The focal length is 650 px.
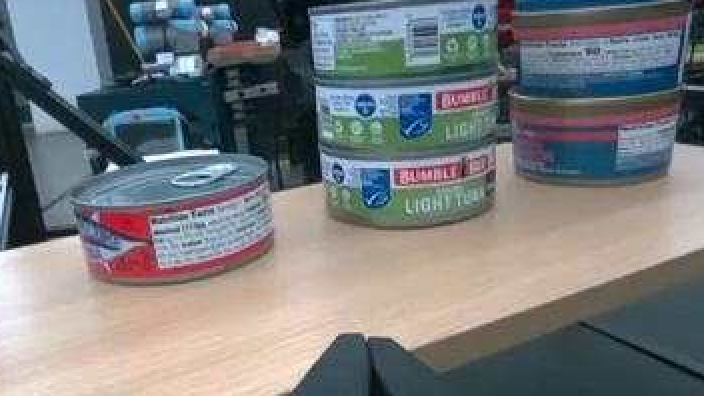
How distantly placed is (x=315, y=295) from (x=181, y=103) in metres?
2.664

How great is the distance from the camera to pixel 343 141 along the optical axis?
291mm

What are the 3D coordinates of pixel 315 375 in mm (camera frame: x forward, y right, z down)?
(85, -5, 24)

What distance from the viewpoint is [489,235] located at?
0.898 ft

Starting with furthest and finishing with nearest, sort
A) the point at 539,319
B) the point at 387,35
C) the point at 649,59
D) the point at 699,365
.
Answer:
the point at 699,365 > the point at 649,59 > the point at 387,35 > the point at 539,319

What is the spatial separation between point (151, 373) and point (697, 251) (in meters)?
0.197

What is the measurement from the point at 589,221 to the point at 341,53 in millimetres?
127

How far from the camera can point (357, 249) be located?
269mm

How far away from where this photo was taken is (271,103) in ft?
1.940

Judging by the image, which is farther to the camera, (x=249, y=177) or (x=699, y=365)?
(x=699, y=365)

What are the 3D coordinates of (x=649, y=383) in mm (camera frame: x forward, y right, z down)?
(417, 190, 119)

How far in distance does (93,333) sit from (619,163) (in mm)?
253

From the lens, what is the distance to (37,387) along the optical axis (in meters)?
0.177

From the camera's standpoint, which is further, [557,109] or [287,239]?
[557,109]

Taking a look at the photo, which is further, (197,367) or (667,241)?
(667,241)

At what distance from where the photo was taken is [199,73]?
2.819 m

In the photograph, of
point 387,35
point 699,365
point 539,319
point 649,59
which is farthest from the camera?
point 699,365

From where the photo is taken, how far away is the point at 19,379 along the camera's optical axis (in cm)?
18.2

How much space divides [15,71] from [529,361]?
1.976 ft

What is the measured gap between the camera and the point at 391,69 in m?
0.271

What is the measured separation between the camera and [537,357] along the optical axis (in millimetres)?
459

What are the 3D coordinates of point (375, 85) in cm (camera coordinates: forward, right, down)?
(27.5, 0.9, -4.6)
